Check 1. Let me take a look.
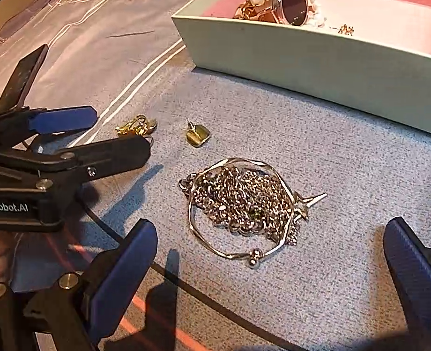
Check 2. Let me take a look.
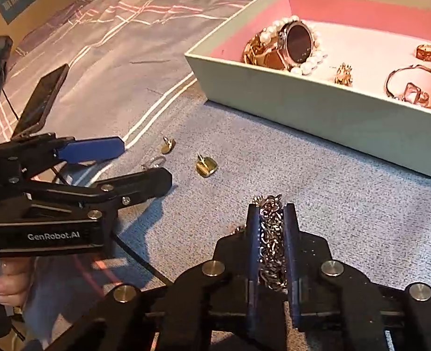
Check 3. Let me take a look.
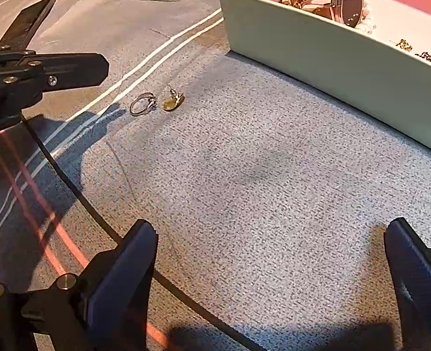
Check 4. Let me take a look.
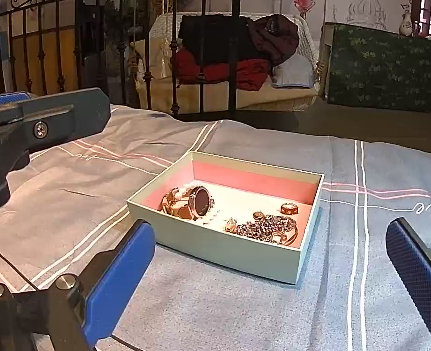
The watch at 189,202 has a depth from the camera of 354 millimeters.
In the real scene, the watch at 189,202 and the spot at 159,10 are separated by 2297 millimeters, point to point.
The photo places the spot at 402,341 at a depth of 183 millimeters.
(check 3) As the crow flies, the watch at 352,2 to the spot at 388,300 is 188 millimeters.
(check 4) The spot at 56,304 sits 64 millimeters from the camera.
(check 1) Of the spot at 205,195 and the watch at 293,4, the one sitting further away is the watch at 293,4.
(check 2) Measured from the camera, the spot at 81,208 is 133 millimeters away.
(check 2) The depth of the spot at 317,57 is 219 millimeters.
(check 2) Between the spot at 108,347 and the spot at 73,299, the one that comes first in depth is the spot at 108,347.
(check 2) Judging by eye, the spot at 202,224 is 175 millimeters from the camera.
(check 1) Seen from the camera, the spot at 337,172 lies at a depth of 132 millimeters.
